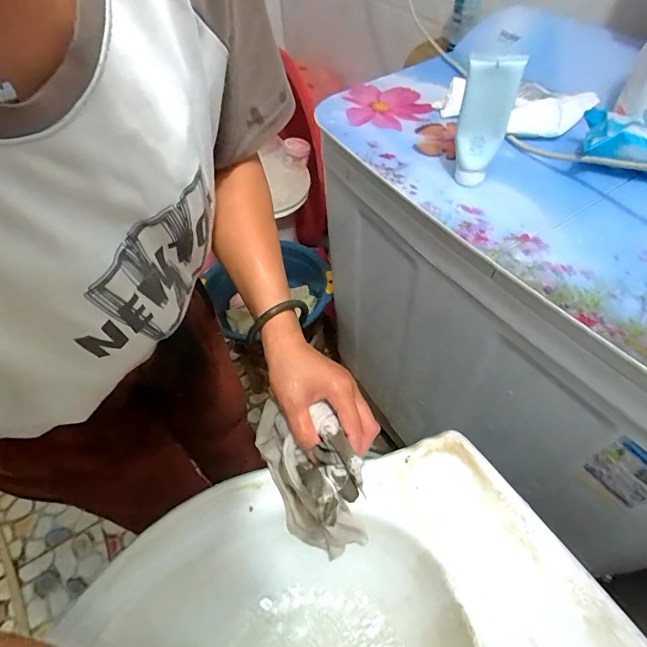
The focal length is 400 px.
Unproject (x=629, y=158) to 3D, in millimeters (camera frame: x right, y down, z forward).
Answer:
(361, -194, 476)

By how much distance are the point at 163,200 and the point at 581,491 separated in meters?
0.619

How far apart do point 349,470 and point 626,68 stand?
2.201 ft

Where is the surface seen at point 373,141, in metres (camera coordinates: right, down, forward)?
(0.078, -0.285, 0.634)

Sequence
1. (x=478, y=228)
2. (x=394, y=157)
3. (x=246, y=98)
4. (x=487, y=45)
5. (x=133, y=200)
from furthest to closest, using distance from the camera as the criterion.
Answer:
(x=487, y=45) → (x=394, y=157) → (x=478, y=228) → (x=246, y=98) → (x=133, y=200)

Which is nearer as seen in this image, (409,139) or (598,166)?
(598,166)

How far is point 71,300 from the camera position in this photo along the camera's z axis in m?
0.227

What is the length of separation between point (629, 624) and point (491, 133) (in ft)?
1.691

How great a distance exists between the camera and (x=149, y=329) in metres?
0.317

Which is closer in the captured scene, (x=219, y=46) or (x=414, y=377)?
(x=219, y=46)

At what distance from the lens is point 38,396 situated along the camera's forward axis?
0.890ft

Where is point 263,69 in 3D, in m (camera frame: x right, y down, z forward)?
(-0.052, -0.219, 0.348)

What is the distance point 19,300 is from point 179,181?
0.399 ft

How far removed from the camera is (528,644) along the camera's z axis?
14.04 inches

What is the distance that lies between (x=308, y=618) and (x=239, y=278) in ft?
1.271

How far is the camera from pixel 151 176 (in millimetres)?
252

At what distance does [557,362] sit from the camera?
47.0cm

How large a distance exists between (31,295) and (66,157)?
0.073m

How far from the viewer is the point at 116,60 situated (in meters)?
0.214

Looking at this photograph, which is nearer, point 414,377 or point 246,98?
point 246,98

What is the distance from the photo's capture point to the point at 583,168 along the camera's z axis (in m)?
0.534

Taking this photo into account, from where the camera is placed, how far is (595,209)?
1.645 ft

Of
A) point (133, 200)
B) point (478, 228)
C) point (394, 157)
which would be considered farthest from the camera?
point (394, 157)
